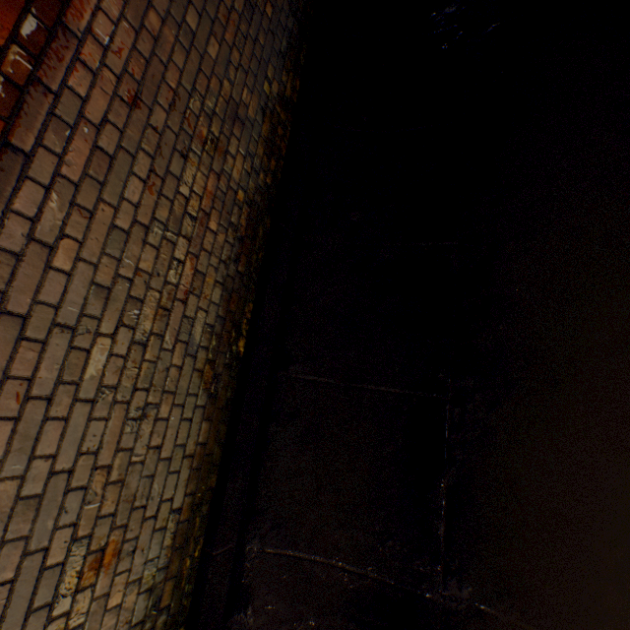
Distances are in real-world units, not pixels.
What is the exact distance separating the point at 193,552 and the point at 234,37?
3639 millimetres

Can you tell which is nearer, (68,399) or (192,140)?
(68,399)

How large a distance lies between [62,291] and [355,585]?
2.54 m

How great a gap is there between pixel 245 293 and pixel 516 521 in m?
2.43

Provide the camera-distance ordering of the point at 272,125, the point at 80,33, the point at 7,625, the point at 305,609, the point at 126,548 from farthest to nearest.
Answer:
the point at 272,125 > the point at 305,609 > the point at 126,548 > the point at 80,33 > the point at 7,625

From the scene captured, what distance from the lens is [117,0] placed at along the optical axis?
1565 mm

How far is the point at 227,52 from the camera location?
2.26m

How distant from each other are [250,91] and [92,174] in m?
1.59

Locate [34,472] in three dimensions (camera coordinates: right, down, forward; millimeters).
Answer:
(-1177, 660, 1324)

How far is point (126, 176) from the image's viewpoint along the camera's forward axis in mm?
1633

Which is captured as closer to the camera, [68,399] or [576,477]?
[68,399]

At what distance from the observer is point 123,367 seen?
1.65 metres

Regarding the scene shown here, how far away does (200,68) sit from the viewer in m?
2.04

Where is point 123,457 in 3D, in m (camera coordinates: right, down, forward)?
(-1.01, 0.75, 1.66)

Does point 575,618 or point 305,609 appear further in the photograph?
point 305,609

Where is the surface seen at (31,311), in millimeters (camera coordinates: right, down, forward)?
(-1166, -14, 1298)

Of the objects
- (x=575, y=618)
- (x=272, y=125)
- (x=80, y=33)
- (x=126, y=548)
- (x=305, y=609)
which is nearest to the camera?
(x=80, y=33)

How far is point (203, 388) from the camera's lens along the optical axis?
2.14m

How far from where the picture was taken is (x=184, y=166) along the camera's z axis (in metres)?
1.96

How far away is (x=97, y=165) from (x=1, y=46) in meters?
0.46

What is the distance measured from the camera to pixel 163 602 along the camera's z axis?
6.25 ft

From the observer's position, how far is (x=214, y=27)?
2.14m

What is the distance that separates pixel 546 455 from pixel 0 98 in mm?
3325
